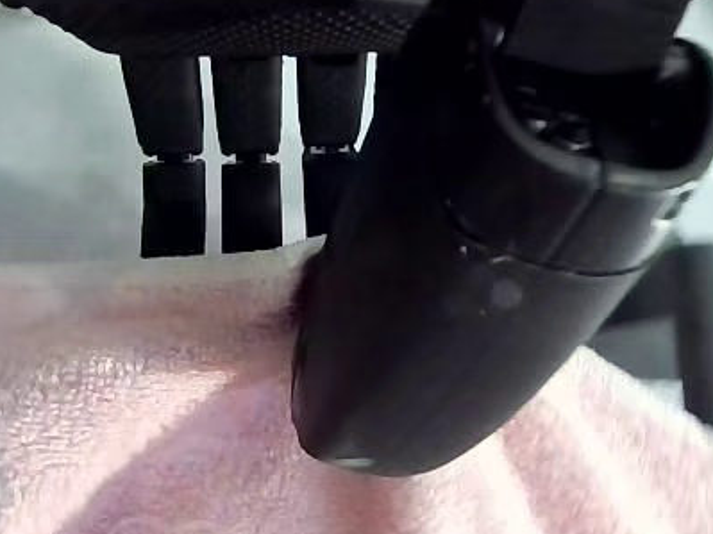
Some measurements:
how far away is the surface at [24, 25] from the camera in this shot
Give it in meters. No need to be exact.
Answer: approx. 0.23 m
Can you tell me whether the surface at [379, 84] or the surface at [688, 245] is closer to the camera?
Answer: the surface at [379, 84]
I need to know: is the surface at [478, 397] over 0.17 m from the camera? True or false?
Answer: false
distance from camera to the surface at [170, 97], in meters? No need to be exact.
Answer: approx. 0.11 m
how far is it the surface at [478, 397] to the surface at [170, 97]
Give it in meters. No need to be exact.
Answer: approx. 0.09 m
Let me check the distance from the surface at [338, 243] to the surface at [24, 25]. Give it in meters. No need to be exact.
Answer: approx. 0.23 m
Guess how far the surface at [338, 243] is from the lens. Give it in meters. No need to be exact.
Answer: approx. 0.07 m
